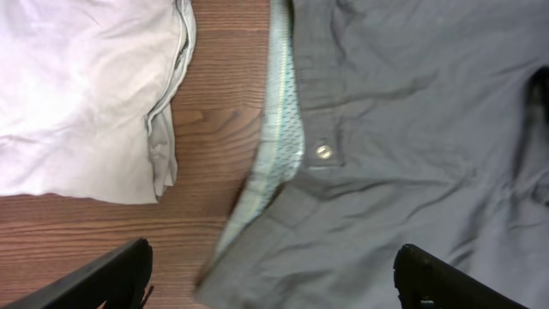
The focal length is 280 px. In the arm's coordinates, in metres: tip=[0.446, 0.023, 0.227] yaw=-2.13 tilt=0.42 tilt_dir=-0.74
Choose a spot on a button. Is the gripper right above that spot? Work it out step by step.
Button: pixel (324, 153)
Where the gripper would land: (258, 174)
Error right in the image ≈ 0.078 m
Error up in the image ≈ 0.025 m
Image right, in the arm's axes = (cos(yaw), sin(yaw)) = (cos(-2.13), sin(-2.13)) = (-0.531, -0.848)
Image up, in the arm's axes = (-sin(yaw), cos(yaw)) = (0.848, -0.531)
Move = error right × image right + error up × image up = 0.078 × (-0.531, -0.848) + 0.025 × (0.848, -0.531) = (-0.020, -0.079) m
Target = tip + move = (0.446, 0.023) + (-0.020, -0.079) = (0.426, -0.056) m
Distance to move = √((-0.020)² + (-0.079)²) = 0.081 m
Lined up (within 0.02 m)? 0.081 ≥ 0.02, so no
